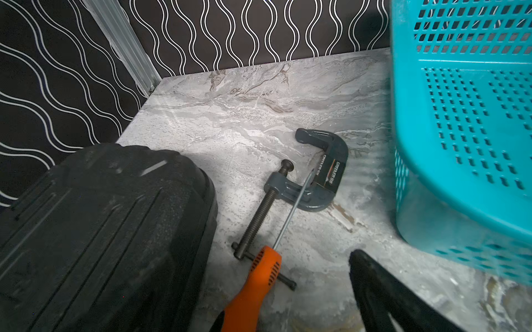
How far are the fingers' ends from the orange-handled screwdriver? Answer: around 4.5 centimetres
